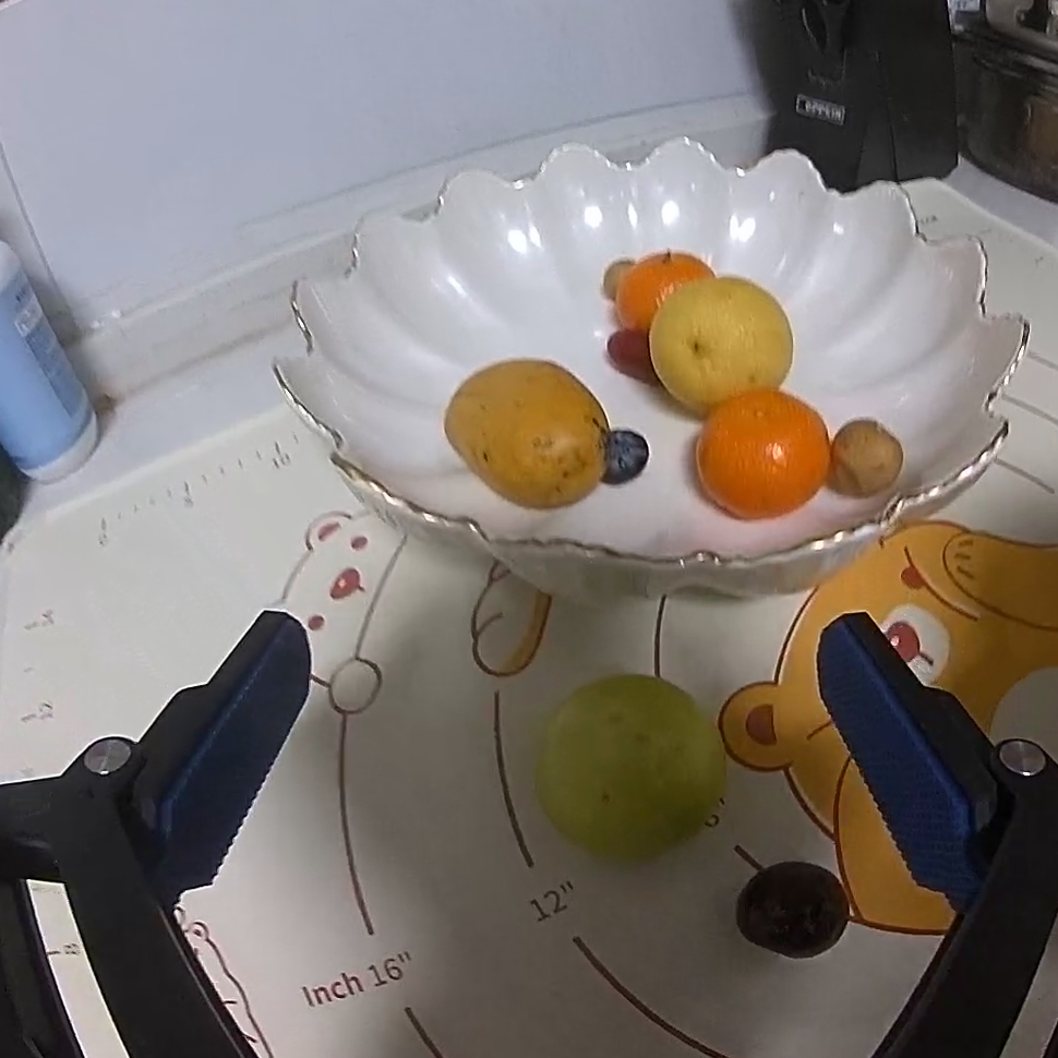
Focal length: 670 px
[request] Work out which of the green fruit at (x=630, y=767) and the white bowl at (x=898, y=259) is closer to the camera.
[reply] the green fruit
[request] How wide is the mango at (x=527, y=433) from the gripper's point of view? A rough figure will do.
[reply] 48 mm
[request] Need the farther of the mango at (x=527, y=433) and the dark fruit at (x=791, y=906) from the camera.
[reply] the mango
